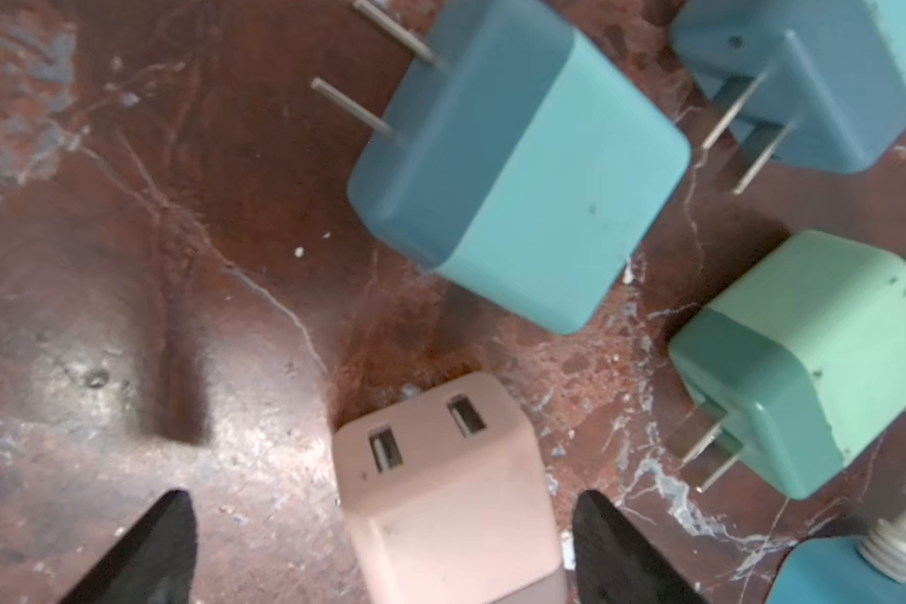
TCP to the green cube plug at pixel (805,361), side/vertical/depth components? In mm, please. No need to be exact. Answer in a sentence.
The move is 89 millimeters right, 18 millimeters up and 21 millimeters forward.

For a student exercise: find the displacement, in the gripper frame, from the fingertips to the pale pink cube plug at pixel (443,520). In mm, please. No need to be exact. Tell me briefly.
About 11 millimeters right, 1 millimeter down and 1 millimeter forward.

